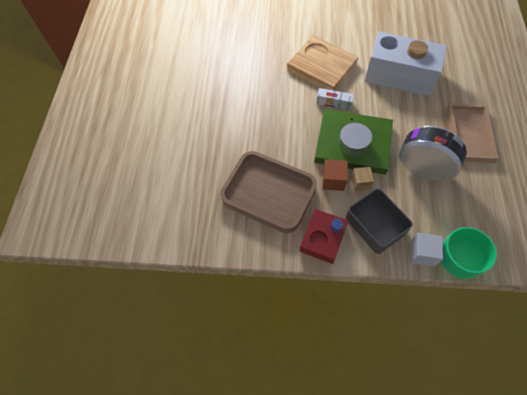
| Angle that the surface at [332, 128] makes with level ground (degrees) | 0 |
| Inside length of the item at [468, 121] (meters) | 0.091 |
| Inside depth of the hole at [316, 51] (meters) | 0.004 |
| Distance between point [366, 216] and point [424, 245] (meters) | 0.089 |
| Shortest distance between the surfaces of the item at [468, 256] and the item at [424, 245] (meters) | 0.004 |
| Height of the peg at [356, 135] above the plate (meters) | 0.022 |
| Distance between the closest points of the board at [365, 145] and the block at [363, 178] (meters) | 0.006 |
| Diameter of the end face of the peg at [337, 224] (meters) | 0.015 |
